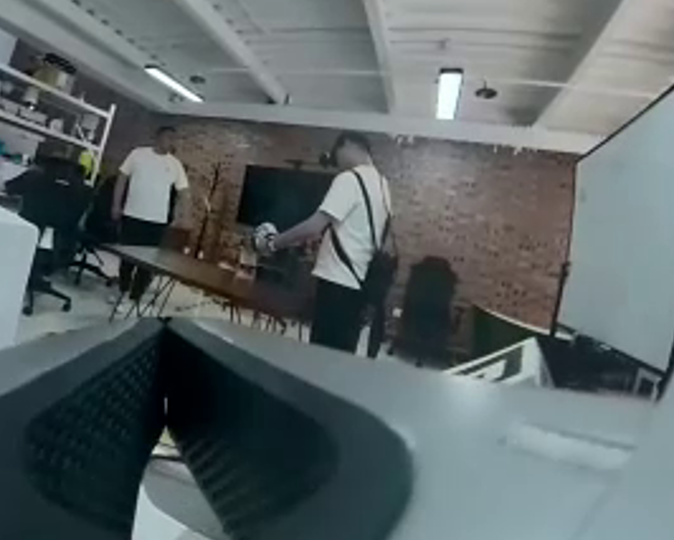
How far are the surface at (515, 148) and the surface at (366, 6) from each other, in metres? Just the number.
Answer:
2.66
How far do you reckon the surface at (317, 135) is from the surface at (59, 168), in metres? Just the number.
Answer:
2.93
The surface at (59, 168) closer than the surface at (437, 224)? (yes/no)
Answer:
Yes.
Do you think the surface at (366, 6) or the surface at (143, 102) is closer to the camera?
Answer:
surface at (366, 6)
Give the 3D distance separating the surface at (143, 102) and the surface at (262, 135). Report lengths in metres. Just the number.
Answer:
1.68
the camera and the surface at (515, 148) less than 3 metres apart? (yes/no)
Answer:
No.
